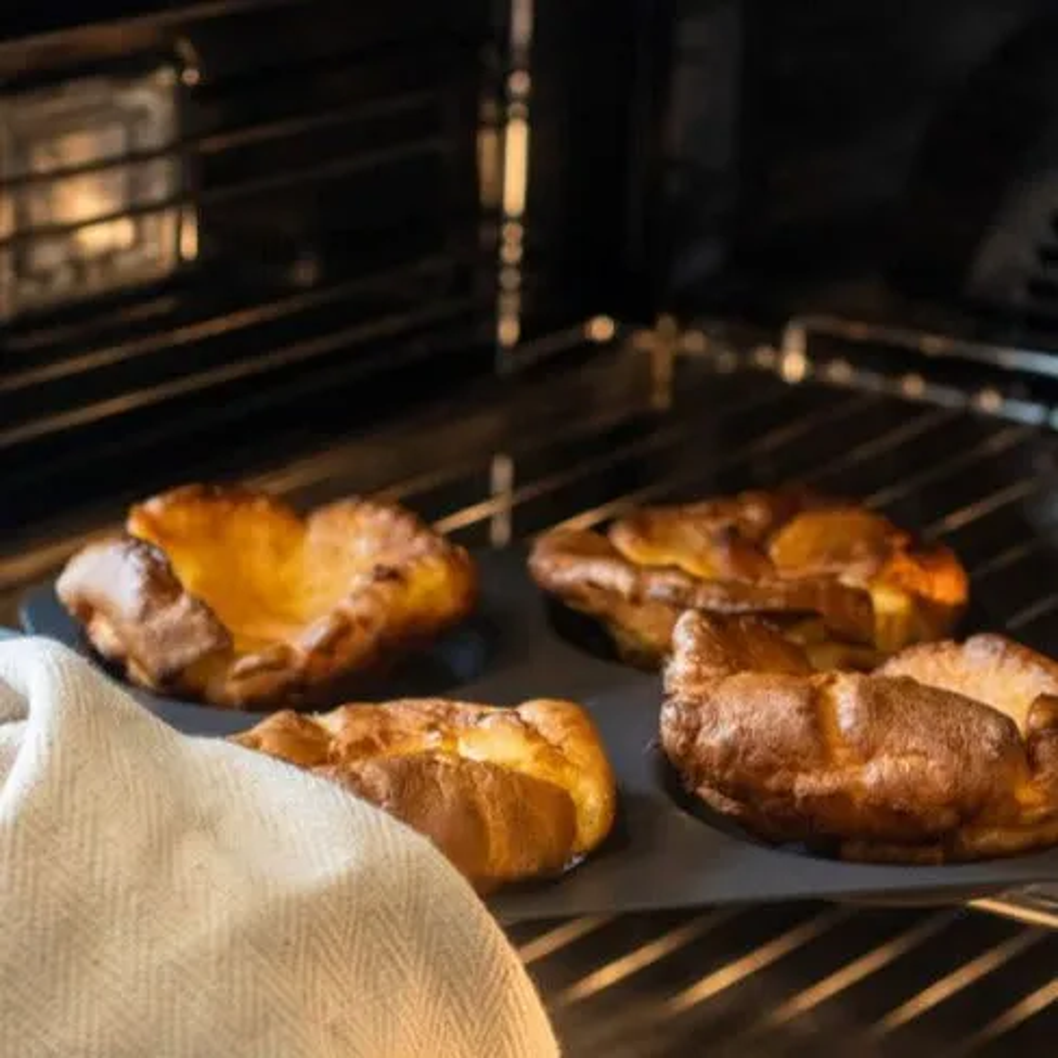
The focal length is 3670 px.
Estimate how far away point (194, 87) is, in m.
0.97
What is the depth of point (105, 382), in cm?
97.4
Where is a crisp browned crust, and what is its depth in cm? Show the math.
Pixel: (759, 571)
Opposite edges: (530, 562), (963, 588)
Size in pixels = √((963 - 530)² + (588 - 562)²) = 434 px
Physical size ≈ 10.5 cm
Depth = focal length × physical size / size in pixels = 3670 × 10.5 / 434 = 88.8 cm
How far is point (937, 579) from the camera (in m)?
0.89
